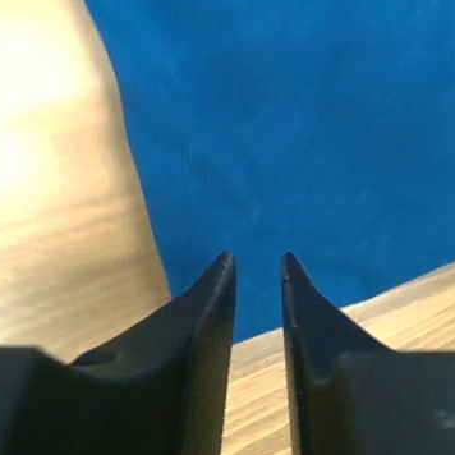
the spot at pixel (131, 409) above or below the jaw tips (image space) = Below.
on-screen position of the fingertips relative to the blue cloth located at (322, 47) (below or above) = Below.
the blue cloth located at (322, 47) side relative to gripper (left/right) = Right.
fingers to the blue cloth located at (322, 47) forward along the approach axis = 8.9 cm.
